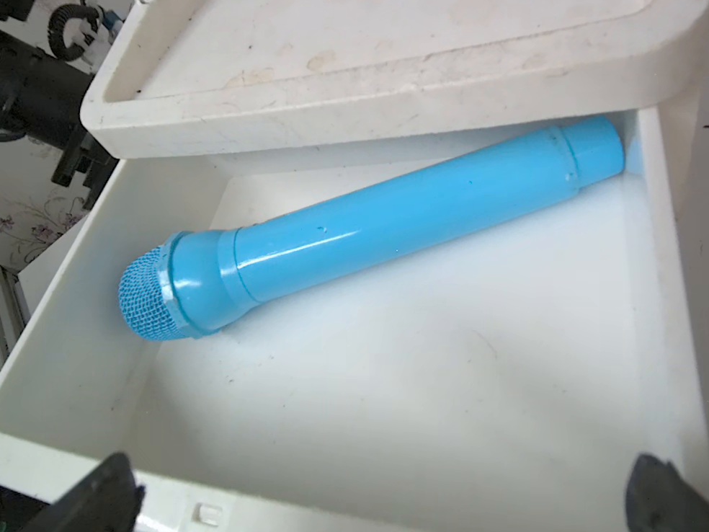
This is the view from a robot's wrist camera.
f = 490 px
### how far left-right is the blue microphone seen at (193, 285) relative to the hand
left 3.2 in

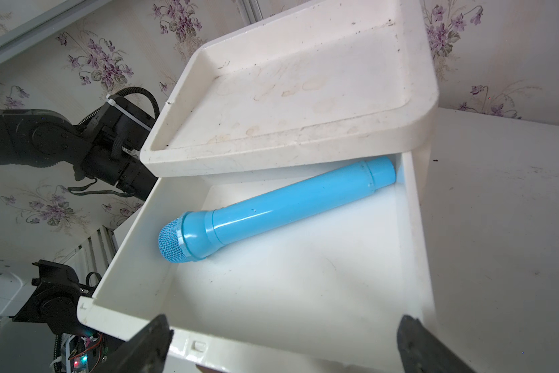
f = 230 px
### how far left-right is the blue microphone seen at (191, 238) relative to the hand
left 3.3 in

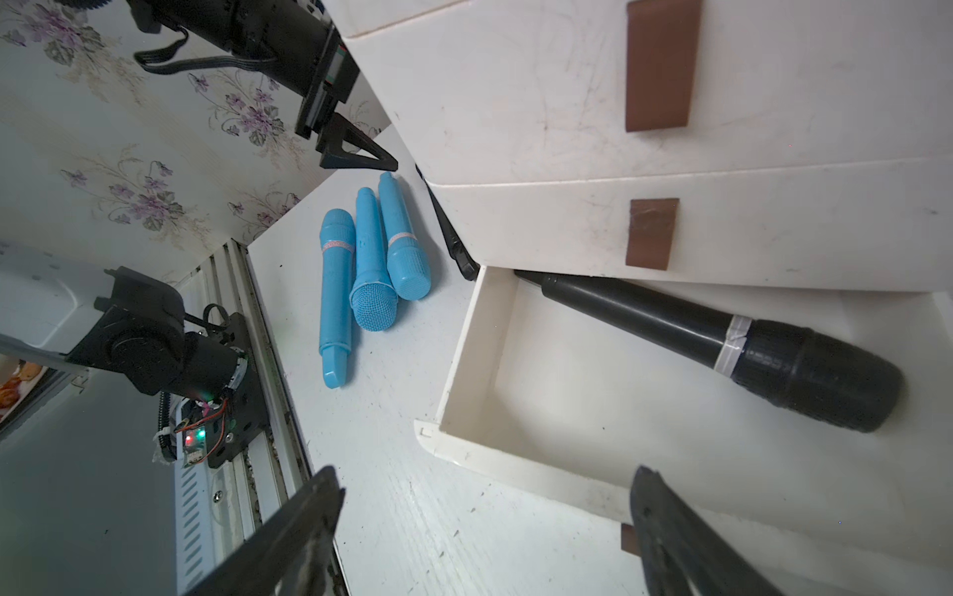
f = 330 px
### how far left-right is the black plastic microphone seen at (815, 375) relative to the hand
right 6.8 in

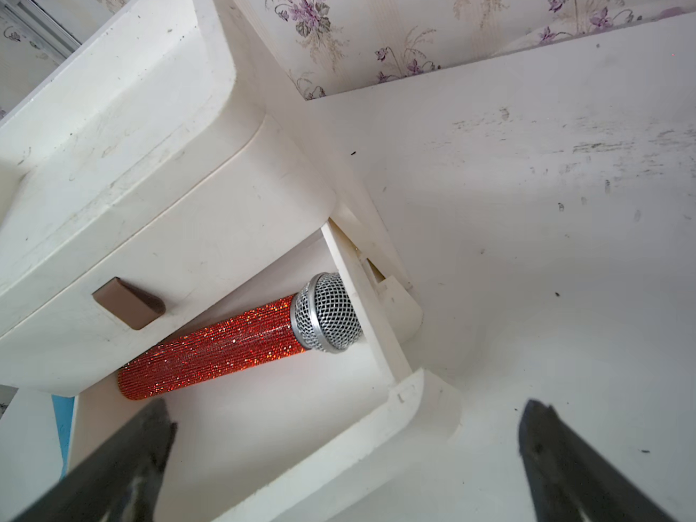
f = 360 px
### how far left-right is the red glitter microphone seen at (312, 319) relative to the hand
left 0.7 in

